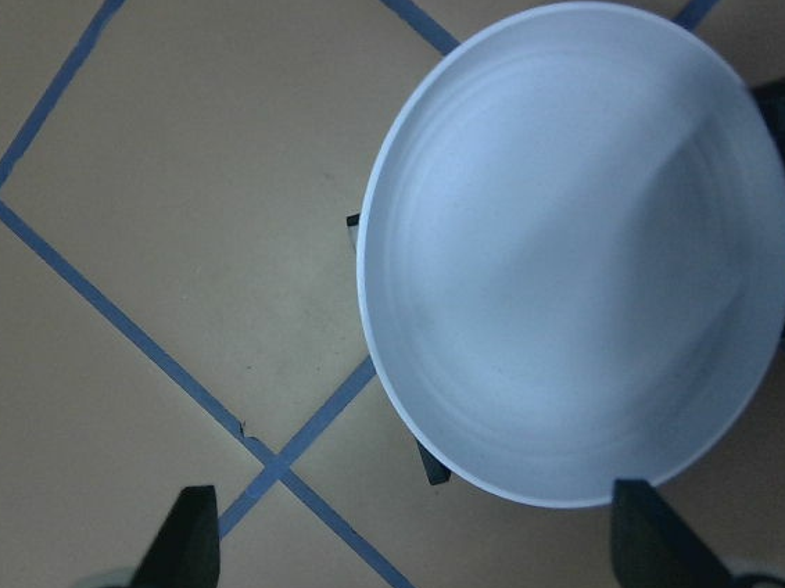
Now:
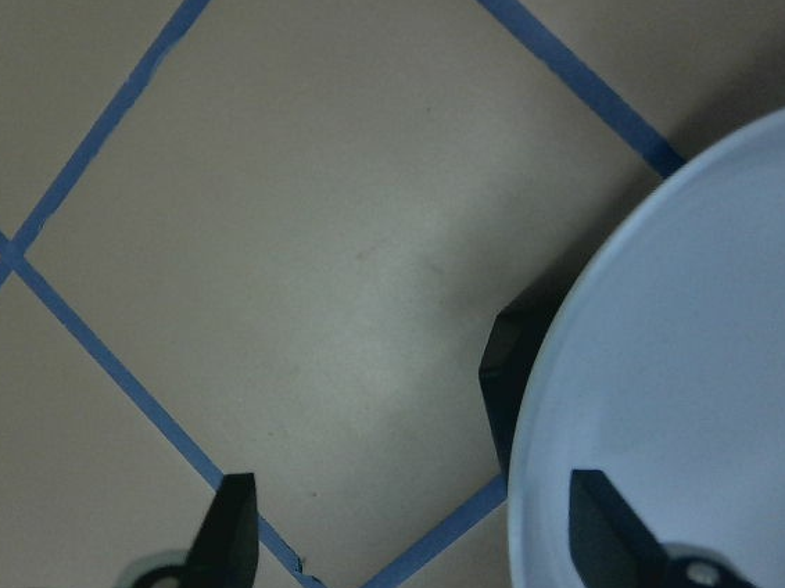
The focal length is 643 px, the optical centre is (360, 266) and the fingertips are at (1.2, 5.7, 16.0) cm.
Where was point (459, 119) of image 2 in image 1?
[339, 58]
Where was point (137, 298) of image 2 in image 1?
[96, 224]
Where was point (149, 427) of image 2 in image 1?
[110, 329]
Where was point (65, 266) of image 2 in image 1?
[33, 202]
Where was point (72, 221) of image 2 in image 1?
[37, 163]
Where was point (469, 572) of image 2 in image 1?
[372, 415]
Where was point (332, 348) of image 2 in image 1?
[255, 249]
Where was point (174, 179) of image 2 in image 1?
[120, 123]
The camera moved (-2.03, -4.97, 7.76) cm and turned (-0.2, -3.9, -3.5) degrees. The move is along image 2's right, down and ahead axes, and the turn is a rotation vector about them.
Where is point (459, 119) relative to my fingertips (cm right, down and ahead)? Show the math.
Same point in image 1: (339, 58)
Lens distortion: small
With the camera's turn undone = (339, 58) rotated by (0.2, 3.9, 3.5) degrees = (396, 56)
Shift in x = 396 − 459 = -63 px
Pixels from centre = 396 − 360 = 36 px
Depth = (focal length × move right − pixels from centre × move ahead) / shift = (643 × (-2.03) − 36 × 7.76) / (-63) = (-1305.29 − 279.36) / (-63) = -1584.65 / (-63) = 25.2 cm
Right of the camera = (x − centre x) × depth / focal length = (459 − 360) × 25.2 / 643 = 3.9 cm
Down from the camera = (y − centre y) × depth / focal length = (119 − 266) × 25.2 / 643 = -5.8 cm
Offset = (right, down, depth) − fingertips = (3.9, -5.8, 25.2) − (1.2, 5.7, 16.0) = (2.7, -11.5, 9.2) cm
If I closed now, would that point be between the fingertips? no
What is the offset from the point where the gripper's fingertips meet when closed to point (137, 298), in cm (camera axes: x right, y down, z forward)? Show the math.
Same point in image 1: (96, 224)
Lens distortion: small
With the camera's turn undone = (96, 224) rotated by (0.2, 3.9, 3.5) degrees = (149, 208)
Shift in y = 208 − 298 = -90 px
Pixels from centre = 208 − 266 = -58 px
Depth = (focal length × move down − pixels from centre × move ahead) / shift = (643 × (-4.97) − (-58) × 7.76) / (-90) = (-3195.71 − (-450.08)) / (-90) = -2745.63 / (-90) = 30.5 cm
Right of the camera = (x − centre x) × depth / focal length = (137 − 360) × 30.5 / 643 = -10.6 cm
Down from the camera = (y − centre y) × depth / focal length = (298 − 266) × 30.5 / 643 = 1.5 cm
Offset = (right, down, depth) − fingertips = (-10.6, 1.5, 30.5) − (1.2, 5.7, 16.0) = (-11.8, -4.2, 14.5) cm
If I closed now, would that point be between the fingertips? no
